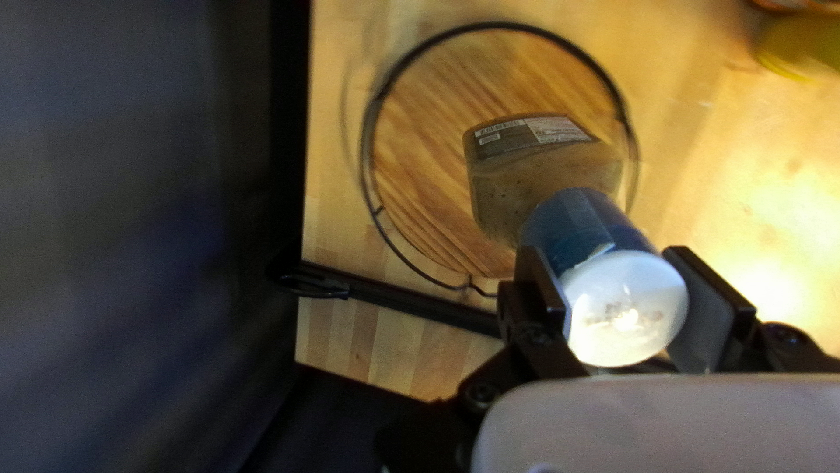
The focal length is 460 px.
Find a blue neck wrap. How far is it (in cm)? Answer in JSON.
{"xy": [578, 229], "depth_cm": 14.5}
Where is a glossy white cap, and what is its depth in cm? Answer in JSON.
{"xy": [624, 306], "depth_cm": 13.6}
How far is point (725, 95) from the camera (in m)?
0.379
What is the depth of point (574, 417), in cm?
7.4
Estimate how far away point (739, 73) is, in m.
0.370
